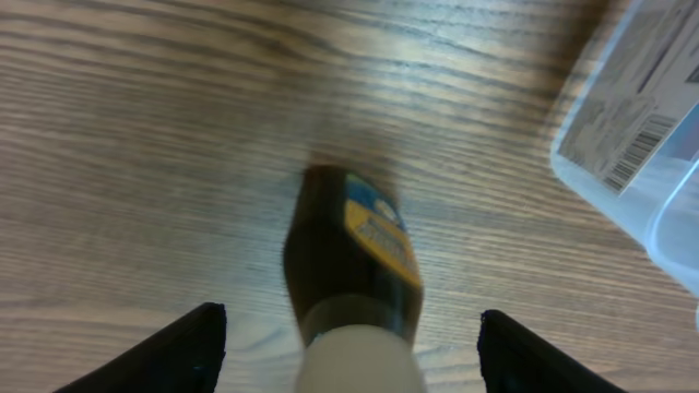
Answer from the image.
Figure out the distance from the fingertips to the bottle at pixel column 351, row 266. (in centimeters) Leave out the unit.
1.5
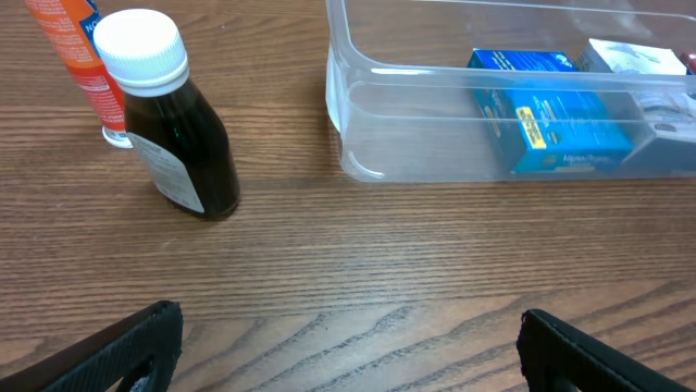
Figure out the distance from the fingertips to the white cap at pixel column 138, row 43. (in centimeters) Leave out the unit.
12.2
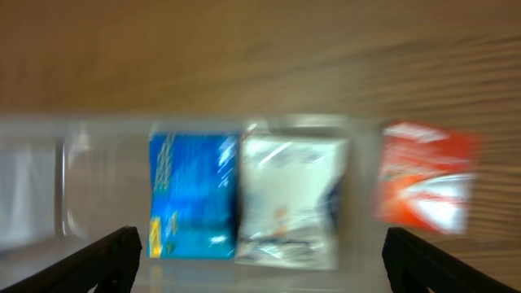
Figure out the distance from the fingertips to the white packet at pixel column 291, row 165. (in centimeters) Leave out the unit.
13.0
